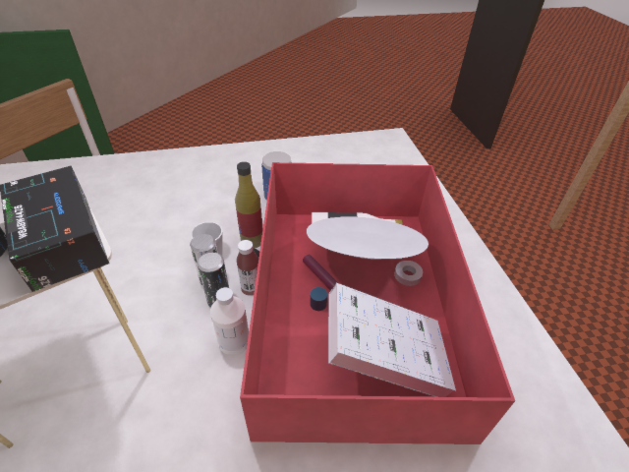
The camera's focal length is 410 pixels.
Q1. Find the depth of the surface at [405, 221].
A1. 113.1 centimeters

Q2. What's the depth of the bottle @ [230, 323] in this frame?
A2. 76.1 centimeters

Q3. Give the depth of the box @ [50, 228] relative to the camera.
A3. 53.9 centimeters

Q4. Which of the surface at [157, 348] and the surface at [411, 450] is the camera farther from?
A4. The surface at [157, 348]

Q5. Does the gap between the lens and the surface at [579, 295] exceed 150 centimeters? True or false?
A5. True

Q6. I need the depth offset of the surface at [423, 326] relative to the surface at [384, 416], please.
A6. 17.5 centimeters

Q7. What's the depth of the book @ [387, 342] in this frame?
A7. 73.9 centimeters

